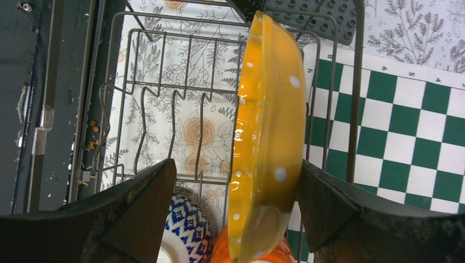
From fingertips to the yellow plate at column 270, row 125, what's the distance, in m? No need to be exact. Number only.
0.05
